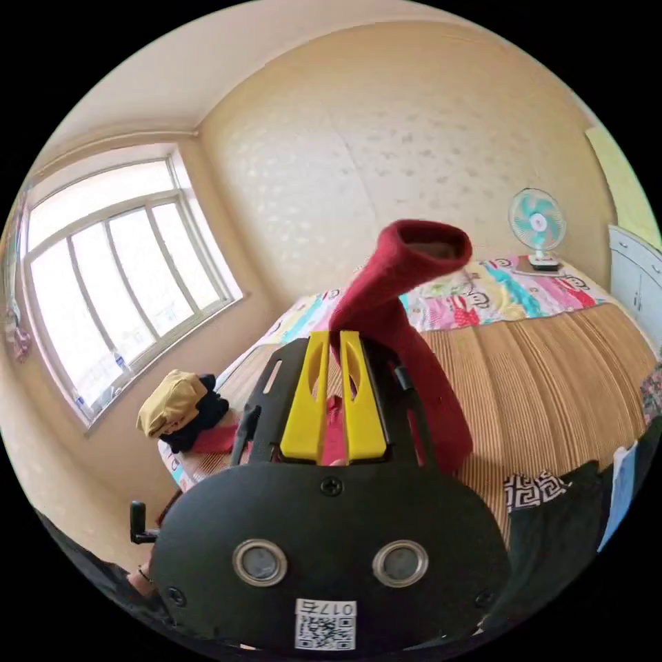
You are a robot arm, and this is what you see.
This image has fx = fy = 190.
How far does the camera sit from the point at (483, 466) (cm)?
28.9 centimetres
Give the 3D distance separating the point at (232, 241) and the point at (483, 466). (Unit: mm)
2478 millimetres
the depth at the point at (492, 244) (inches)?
41.2 inches
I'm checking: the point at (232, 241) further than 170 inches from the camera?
No
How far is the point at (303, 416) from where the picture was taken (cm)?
7.0 centimetres
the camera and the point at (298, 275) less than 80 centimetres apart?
No
